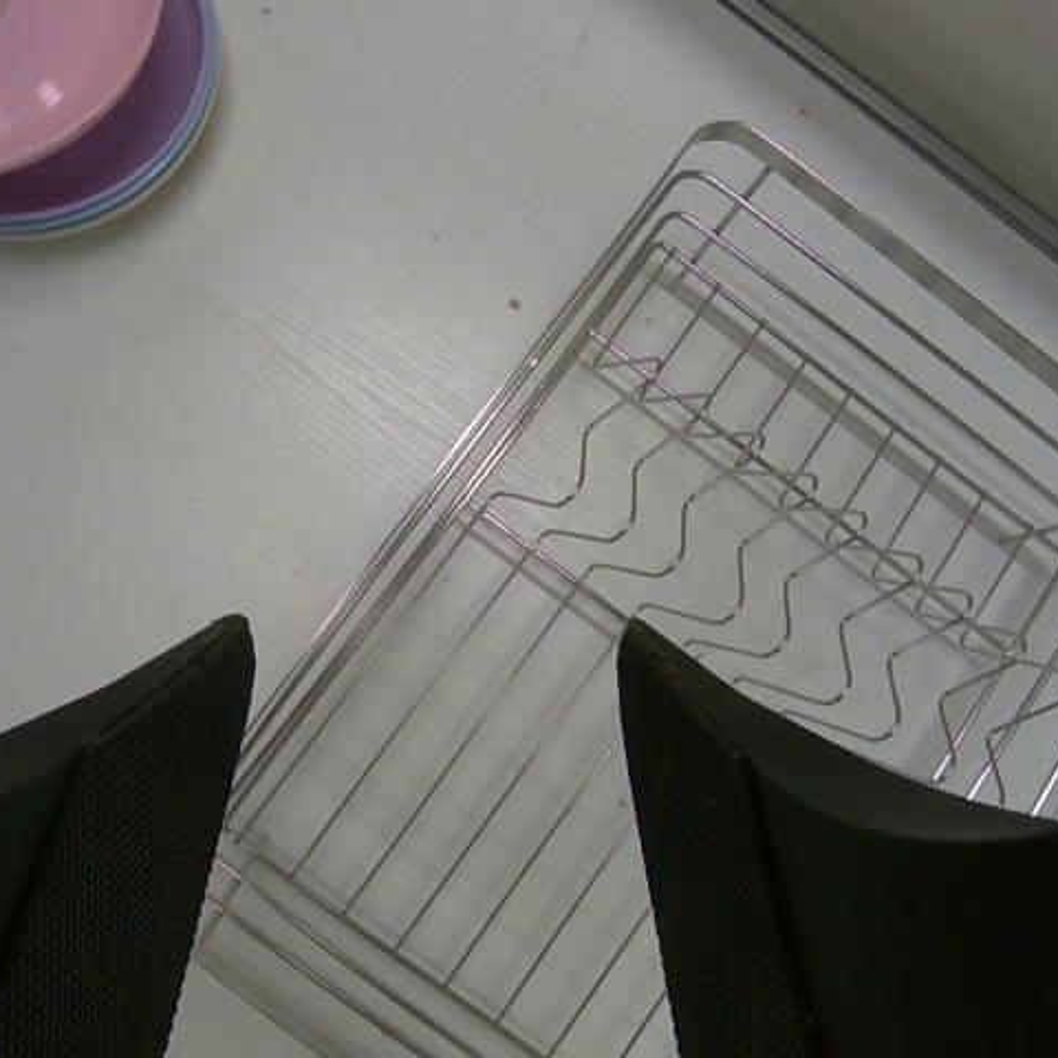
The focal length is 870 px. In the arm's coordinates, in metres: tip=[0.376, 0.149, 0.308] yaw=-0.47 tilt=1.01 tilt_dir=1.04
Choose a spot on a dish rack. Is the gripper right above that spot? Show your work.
Dish rack: pixel (774, 446)
Spot straight below the gripper: (401, 643)
Offset right in the image ≈ 0.197 m
Offset up in the image ≈ 0.106 m
Image right, in the arm's axes = (cos(yaw), sin(yaw)) = (cos(-0.47), sin(-0.47)) = (0.892, -0.453)
Image up, in the arm's axes = (-sin(yaw), cos(yaw)) = (0.453, 0.892)
Move = offset right × image right + offset up × image up = 0.197 × (0.892, -0.453) + 0.106 × (0.453, 0.892) = (0.224, 0.005) m
New position = tip + move = (0.376, 0.149) + (0.224, 0.005) = (0.600, 0.154) m
Length of the move = √(0.224² + 0.005²) = 0.224 m
Lined up (within 0.02 m)? 0.224 ≥ 0.02, so no
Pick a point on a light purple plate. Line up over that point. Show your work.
Light purple plate: pixel (109, 159)
Spot straight below the gripper: (401, 643)
Offset right in the image ≈ -0.147 m
Offset up in the image ≈ 0.232 m
Image right, in the arm's axes = (cos(yaw), sin(yaw)) = (cos(-0.47), sin(-0.47)) = (0.892, -0.453)
Image up, in the arm's axes = (-sin(yaw), cos(yaw)) = (0.453, 0.892)
Move = offset right × image right + offset up × image up = -0.147 × (0.892, -0.453) + 0.232 × (0.453, 0.892) = (-0.026, 0.274) m
New position = tip + move = (0.376, 0.149) + (-0.026, 0.274) = (0.350, 0.423) m
Length of the move = √((-0.026)² + 0.274²) = 0.275 m
Lined up before the move (within 0.02 m)? 0.275 ≥ 0.02, so no
